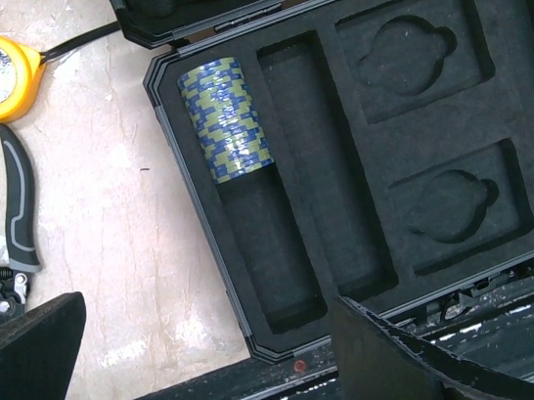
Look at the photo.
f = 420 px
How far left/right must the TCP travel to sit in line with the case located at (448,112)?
right 150 millimeters

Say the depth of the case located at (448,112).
271 millimeters

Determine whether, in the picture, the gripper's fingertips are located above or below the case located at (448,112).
below

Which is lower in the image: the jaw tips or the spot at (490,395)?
the spot at (490,395)

